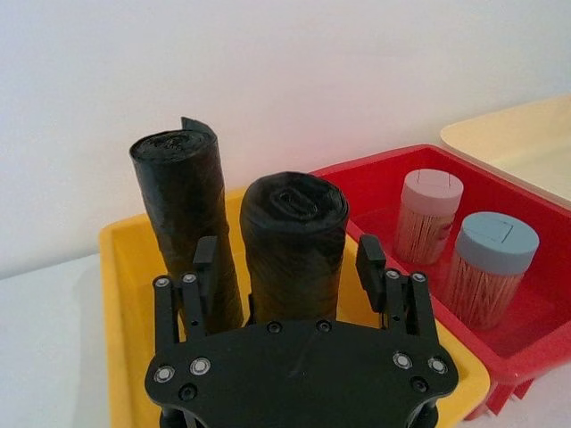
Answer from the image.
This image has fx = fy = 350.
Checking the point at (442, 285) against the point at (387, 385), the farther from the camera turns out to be the point at (442, 285).
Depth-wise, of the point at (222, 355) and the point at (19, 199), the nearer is the point at (222, 355).
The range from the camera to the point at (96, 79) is 0.298 m.
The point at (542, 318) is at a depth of 0.315 m.
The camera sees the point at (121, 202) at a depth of 0.368 m.
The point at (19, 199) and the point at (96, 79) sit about 0.137 m from each other.
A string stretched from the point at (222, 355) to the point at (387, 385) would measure 0.049 m.
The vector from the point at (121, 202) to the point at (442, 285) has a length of 0.337 m.
